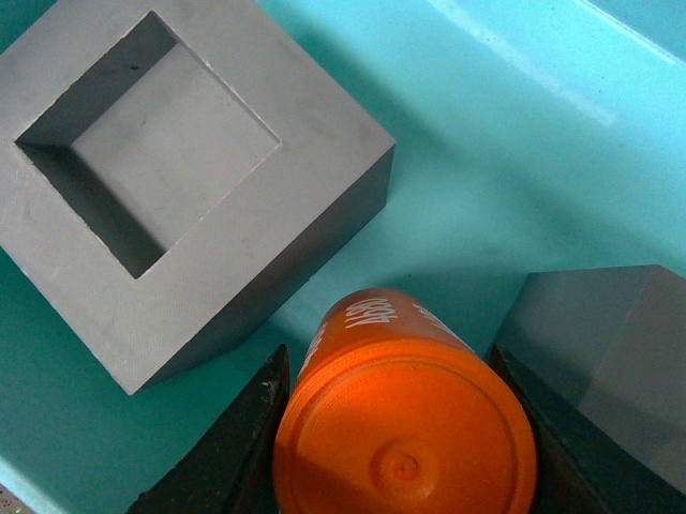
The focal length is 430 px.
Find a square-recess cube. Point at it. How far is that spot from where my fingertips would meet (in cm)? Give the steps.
Where the fingertips would meet: pixel (377, 358), depth: about 10.0 cm
Square-recess cube: pixel (189, 166), depth: about 11.7 cm
Ahead = object depth - fingertip depth = 11.7 - 10.0 = 1.7 cm
Right of the fingertips: about -5.0 cm
Down from the fingertips: about -4.9 cm
Total distance = sqrt(ahead^2 + right^2 + down^2) = sqrt(1.7^2 + (-5.0)^2 + (-4.9)^2) = 7.2 cm
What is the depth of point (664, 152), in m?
0.17
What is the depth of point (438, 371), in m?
0.07
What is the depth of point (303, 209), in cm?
10.1
